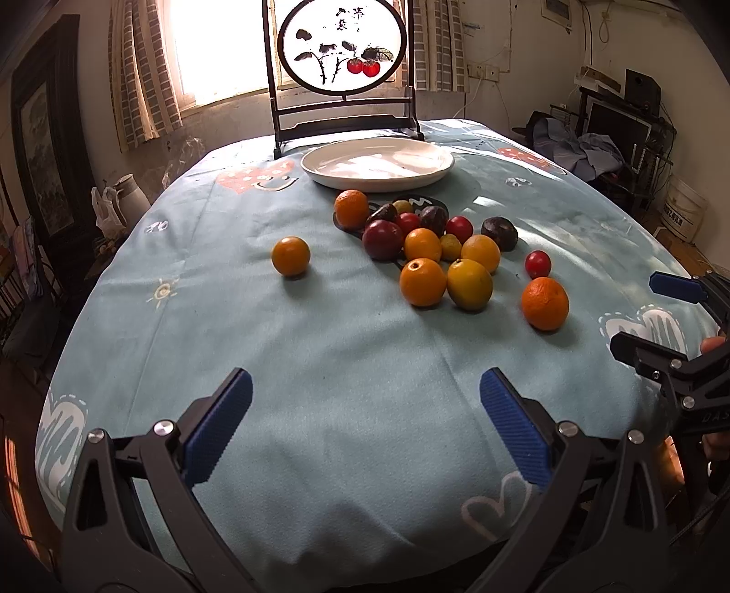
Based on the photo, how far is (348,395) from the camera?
0.170 m

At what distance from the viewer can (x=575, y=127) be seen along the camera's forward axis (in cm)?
110.1

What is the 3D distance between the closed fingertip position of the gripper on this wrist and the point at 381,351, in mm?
68

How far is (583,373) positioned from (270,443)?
22.1cm

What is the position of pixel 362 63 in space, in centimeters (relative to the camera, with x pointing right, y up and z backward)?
(-0.7, 53.2, -50.2)

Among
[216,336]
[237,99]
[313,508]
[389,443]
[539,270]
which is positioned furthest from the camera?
[237,99]

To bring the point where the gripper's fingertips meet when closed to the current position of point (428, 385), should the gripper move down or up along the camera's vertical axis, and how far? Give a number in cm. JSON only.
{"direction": "down", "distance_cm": 2.7}

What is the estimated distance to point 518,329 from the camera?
201 mm

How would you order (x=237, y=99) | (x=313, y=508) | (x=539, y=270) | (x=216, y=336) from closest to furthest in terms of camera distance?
(x=313, y=508)
(x=216, y=336)
(x=539, y=270)
(x=237, y=99)

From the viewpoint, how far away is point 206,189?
1.404 ft

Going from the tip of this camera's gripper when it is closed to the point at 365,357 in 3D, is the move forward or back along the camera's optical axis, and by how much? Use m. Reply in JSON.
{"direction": "forward", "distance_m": 0.062}

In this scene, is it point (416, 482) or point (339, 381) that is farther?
point (339, 381)

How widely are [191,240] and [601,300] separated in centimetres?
49.0

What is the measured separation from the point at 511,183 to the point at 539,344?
1.075ft

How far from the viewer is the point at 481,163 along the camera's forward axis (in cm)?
46.4

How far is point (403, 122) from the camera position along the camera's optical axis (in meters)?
0.627

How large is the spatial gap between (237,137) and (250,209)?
997 mm

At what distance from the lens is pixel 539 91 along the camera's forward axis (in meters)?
1.052

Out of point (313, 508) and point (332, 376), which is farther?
point (332, 376)

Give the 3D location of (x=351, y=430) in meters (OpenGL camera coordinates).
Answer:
(-0.008, -0.083, -0.149)

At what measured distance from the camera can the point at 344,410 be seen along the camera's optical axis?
16.1 centimetres

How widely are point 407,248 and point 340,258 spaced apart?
6.8 cm

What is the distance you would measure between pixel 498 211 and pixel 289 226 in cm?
27.5

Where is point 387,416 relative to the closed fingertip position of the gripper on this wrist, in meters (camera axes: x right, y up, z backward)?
(0.013, -0.041, -0.025)

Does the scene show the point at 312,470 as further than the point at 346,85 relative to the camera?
No

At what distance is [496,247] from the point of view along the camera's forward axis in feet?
0.793

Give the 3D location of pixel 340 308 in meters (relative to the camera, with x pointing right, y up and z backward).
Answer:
(-0.020, -0.016, -0.230)
